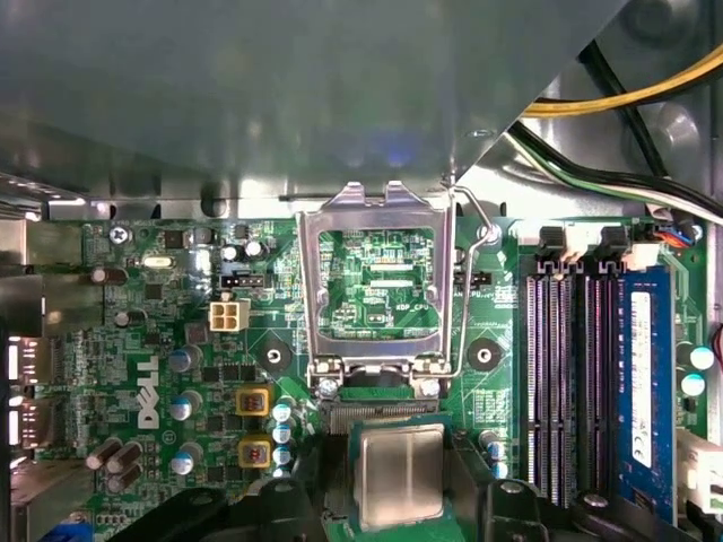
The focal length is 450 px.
What's the distance to the blue memory stick at (645,383) from the camera position?
13.7 cm
Say the depth of pixel (680,245).
14.6 cm
distance from camera to pixel (281,123)?
8.7 cm
Can you measure the blue memory stick at (645,383) to the green board at (170,373)?
16.0 cm
Can you estimate how far pixel (680,245) is from the cpu at (400,475)?
12.1 cm
How far would I have to move to get from pixel (394,98) to pixel (455,295) in a straight line?
9.6 cm
